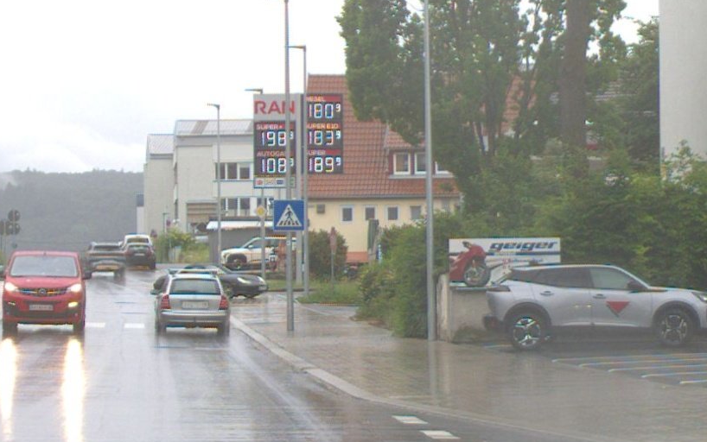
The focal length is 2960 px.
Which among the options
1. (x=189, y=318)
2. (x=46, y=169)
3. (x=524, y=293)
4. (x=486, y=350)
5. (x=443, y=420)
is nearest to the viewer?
(x=443, y=420)

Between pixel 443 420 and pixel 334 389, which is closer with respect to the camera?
pixel 443 420

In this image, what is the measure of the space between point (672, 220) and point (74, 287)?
649 inches

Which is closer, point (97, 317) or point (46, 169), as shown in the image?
point (97, 317)

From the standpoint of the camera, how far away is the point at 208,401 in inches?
2662

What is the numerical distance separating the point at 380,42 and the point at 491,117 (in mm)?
3218

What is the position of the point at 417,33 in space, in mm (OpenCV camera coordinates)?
(1528, -4507, 71584)

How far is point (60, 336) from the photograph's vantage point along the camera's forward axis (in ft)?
224

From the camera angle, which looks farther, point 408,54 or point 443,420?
point 408,54

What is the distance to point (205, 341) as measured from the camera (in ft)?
222

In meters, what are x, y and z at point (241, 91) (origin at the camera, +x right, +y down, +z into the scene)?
(-2.64, -3.05, 69.96)

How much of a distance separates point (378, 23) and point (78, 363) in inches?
457

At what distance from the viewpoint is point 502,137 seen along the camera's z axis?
7168cm

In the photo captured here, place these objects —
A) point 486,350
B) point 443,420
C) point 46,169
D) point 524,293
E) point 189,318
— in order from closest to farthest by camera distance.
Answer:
point 443,420 → point 524,293 → point 486,350 → point 189,318 → point 46,169

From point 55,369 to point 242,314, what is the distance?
4.59 metres

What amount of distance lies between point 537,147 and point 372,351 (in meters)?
6.65

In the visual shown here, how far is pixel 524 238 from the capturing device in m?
58.2

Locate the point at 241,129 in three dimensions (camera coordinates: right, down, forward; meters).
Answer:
(-2.64, -2.16, 69.96)

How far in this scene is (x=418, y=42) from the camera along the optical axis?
72.1m

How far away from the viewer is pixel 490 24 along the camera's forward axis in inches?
2866

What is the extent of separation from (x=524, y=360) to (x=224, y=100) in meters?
14.6

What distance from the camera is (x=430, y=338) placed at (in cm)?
6084

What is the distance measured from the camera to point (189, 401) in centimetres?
6772
